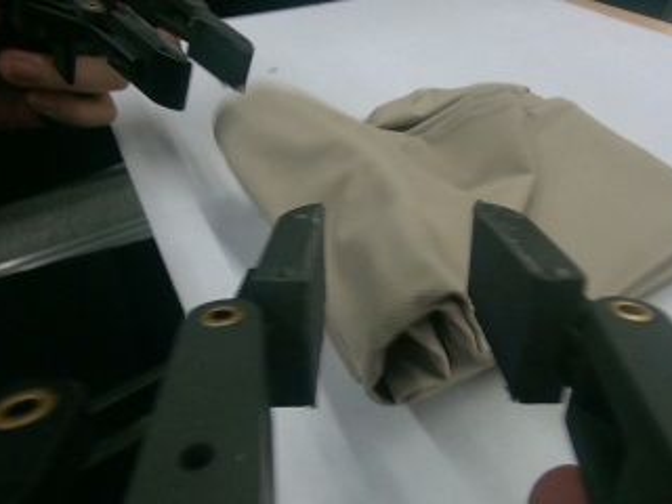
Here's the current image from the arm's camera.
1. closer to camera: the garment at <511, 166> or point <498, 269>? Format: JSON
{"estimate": "point <498, 269>"}
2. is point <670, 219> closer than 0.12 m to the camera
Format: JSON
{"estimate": false}
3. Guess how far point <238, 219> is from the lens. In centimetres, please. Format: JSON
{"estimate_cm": 25.2}
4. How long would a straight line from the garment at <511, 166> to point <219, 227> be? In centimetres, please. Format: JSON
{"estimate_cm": 15.9}
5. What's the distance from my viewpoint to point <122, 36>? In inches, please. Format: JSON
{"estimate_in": 7.6}
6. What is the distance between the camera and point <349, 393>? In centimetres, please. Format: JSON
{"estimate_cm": 16.7}
